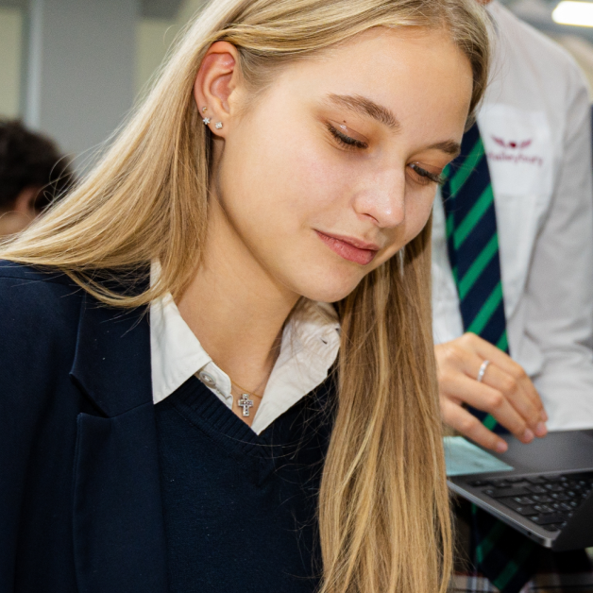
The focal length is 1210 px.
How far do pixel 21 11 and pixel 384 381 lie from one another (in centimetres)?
566

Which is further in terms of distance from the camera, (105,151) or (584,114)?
(584,114)

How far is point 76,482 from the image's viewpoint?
0.97m

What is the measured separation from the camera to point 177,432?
109 cm

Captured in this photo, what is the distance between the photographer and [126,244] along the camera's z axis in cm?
112

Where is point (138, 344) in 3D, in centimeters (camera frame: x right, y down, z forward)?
(-14, 4, 107)

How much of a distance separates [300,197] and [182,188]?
0.12m

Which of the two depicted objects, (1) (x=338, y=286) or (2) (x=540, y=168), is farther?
(2) (x=540, y=168)

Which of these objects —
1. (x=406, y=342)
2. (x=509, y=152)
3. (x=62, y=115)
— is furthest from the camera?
(x=62, y=115)

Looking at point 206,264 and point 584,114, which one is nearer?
point 206,264

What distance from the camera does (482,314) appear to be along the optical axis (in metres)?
1.60

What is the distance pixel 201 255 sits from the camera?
45.7 inches

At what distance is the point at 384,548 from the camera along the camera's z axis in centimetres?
118

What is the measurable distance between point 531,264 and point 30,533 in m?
0.95

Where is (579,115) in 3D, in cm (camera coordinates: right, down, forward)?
(43, -27, 180)

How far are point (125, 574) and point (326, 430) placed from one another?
32 cm

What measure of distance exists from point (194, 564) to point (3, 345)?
247mm

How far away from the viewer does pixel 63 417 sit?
3.28ft

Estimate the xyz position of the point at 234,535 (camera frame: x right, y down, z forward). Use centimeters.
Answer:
(-5, 21, 108)

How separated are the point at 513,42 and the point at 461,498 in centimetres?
74

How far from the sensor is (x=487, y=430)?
139 centimetres

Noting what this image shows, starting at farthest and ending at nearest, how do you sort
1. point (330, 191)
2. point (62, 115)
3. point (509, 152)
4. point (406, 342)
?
point (62, 115) → point (509, 152) → point (406, 342) → point (330, 191)

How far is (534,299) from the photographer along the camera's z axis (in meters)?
1.71
